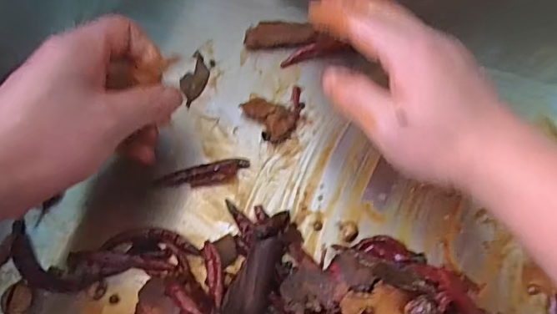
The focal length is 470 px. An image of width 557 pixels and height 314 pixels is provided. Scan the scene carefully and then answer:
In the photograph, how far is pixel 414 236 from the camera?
0.979 ft

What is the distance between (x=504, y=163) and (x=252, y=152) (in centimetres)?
15.7

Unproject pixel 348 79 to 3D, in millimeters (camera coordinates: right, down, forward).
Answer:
(41, -45, 274)

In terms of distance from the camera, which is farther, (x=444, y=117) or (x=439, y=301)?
(x=439, y=301)

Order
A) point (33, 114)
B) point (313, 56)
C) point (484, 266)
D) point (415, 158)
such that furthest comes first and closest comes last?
1. point (313, 56)
2. point (484, 266)
3. point (415, 158)
4. point (33, 114)

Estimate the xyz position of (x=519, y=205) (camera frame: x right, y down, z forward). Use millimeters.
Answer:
(113, 23, 220)

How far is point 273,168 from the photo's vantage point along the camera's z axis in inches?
12.38

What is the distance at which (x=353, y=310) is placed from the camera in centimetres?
26.0

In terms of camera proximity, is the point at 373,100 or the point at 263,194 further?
the point at 263,194

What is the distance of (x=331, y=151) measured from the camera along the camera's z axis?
31.9 centimetres

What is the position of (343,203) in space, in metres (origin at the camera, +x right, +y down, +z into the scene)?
(0.043, 0.030, 0.306)

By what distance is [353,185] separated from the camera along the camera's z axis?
0.311 metres

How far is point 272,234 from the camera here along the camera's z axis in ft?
0.912

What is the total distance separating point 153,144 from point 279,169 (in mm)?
84

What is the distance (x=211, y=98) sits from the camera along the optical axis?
33.2 cm

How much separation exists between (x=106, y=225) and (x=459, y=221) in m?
0.246

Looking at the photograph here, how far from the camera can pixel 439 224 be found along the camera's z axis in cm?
29.9

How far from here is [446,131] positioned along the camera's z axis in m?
0.236

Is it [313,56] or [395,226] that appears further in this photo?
[313,56]

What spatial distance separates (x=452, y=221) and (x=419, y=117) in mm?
96

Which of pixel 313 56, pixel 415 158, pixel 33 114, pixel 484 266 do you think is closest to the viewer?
pixel 33 114

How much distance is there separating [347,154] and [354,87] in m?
0.064

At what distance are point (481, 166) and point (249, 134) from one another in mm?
151
